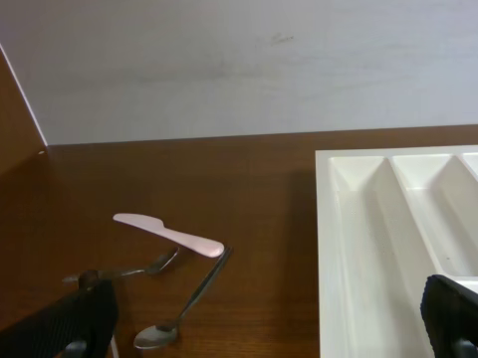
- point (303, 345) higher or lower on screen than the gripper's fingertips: Lower.
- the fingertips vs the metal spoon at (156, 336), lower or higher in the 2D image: Higher.
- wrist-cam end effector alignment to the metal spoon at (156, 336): Left: 0.10 metres and down: 0.16 metres.
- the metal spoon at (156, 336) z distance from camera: 0.27 metres.
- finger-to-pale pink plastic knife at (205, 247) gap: 0.28 metres.
